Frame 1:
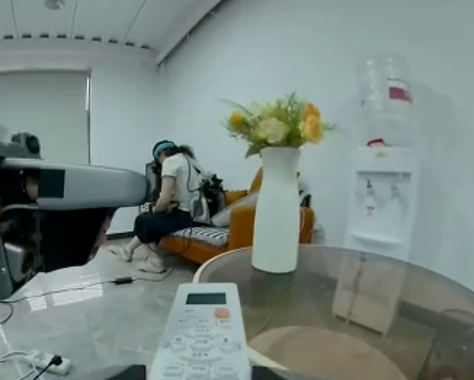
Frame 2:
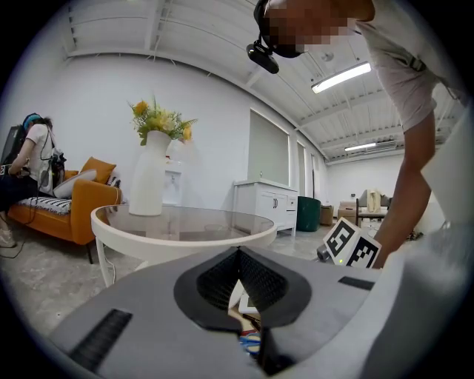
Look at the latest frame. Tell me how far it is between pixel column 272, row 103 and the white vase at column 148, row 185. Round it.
2.9 m
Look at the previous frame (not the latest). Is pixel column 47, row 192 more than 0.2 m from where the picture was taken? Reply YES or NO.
NO
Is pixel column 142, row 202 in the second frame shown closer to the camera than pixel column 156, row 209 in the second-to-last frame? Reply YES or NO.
YES
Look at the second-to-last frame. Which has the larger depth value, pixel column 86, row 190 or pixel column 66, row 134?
pixel column 66, row 134
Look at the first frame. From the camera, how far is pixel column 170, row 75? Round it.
3.3 m
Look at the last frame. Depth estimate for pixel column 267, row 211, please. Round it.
1.4 m
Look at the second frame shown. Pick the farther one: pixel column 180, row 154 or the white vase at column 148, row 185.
pixel column 180, row 154
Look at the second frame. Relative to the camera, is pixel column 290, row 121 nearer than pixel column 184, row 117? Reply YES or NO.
NO
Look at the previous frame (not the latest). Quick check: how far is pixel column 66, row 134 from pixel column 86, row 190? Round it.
3.5 m
